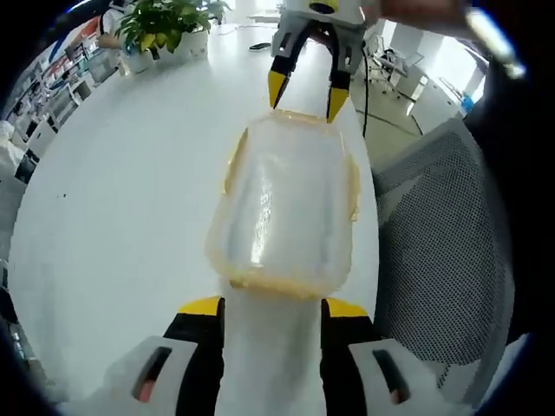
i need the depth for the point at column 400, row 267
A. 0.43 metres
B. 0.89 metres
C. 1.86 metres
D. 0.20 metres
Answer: D
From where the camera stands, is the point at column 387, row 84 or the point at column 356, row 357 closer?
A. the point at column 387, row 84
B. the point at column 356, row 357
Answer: B
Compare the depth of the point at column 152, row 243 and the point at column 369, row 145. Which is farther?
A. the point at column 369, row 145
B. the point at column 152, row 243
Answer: A
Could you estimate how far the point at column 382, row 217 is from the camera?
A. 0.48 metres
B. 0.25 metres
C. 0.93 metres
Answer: B
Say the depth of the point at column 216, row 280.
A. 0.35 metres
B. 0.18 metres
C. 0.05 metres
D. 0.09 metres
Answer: B
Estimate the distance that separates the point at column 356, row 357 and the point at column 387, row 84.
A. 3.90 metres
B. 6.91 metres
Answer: A
